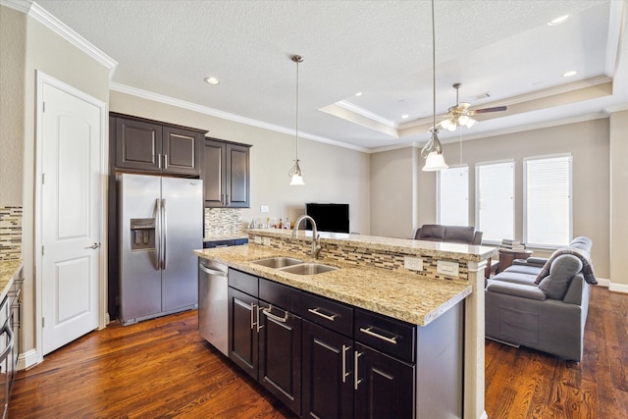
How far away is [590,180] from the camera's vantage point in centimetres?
473

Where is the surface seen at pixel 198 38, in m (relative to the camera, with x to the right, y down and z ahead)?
(-1.06, -1.57, 2.61)

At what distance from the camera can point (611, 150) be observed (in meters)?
4.34

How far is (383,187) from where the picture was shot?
7.26 metres

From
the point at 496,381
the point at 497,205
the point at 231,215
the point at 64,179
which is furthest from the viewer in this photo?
the point at 497,205

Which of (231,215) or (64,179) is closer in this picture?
(64,179)

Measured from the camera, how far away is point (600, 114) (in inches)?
181

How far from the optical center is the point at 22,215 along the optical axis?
7.55 ft

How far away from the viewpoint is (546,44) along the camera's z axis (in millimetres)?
2990

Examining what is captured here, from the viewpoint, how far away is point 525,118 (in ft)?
15.8

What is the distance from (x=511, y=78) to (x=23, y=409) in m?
5.84

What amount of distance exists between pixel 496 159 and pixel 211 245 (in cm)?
557

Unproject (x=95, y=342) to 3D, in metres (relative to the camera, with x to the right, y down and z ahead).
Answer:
(-2.13, 1.30, 2.77)

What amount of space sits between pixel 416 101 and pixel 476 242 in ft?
8.78

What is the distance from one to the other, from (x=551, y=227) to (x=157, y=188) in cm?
637

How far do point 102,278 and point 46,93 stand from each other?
184 cm

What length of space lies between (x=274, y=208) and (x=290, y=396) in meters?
3.85

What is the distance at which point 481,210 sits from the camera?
19.4 ft

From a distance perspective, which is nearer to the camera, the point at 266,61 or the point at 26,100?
the point at 26,100

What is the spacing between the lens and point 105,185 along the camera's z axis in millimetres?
3086

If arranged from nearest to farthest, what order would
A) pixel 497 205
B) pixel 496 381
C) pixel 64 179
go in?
pixel 496 381 < pixel 64 179 < pixel 497 205

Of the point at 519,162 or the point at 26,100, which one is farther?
the point at 519,162

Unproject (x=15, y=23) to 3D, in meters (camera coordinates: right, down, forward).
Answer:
(-2.37, -1.48, 2.25)
